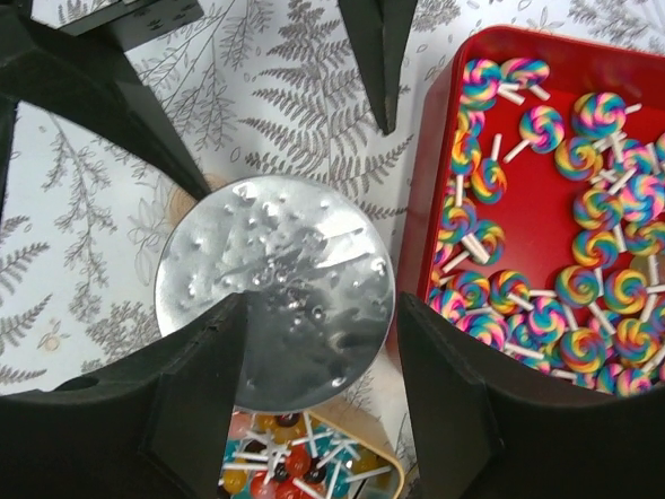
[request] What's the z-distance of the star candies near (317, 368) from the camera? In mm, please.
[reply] Not in view.
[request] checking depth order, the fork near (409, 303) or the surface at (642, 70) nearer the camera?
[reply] Fork not visible.
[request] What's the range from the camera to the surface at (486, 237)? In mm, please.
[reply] 255
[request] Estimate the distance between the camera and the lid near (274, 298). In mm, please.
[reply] 153
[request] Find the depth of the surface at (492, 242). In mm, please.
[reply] 256
